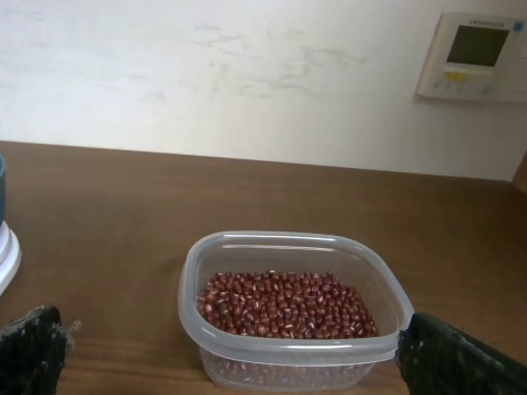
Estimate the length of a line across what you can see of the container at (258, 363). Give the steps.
Actual span ≈ 15.7 cm
Edges: (179, 311), (412, 311)
Span in the image = 412 − 179 = 233 px
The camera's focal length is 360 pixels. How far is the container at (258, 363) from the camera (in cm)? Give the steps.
Distance = focal length × actual span / span in the image = 360 × 15.7 / 233 = 24.3 cm
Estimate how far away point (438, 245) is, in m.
0.456
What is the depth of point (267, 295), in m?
0.277
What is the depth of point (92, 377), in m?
0.255
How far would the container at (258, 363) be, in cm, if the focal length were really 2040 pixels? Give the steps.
Distance = focal length × actual span / span in the image = 2040 × 15.7 / 233 = 137.5 cm
